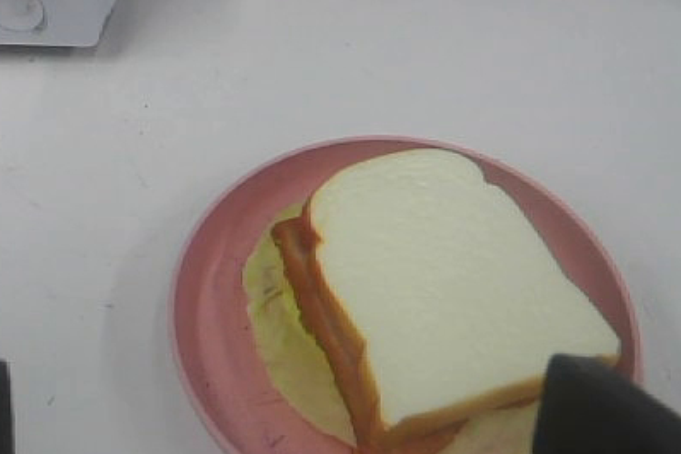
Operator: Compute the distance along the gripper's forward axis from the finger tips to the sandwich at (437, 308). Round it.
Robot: about 22 centimeters
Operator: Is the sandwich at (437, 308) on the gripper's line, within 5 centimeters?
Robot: no
